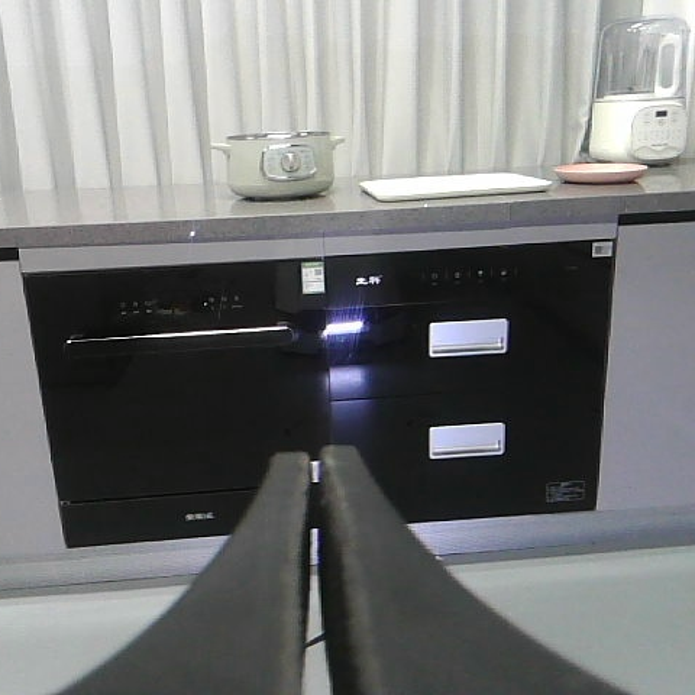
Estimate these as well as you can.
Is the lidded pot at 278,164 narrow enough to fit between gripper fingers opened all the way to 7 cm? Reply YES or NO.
NO

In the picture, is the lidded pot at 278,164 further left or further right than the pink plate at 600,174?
left

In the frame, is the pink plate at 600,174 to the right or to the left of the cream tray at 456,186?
right

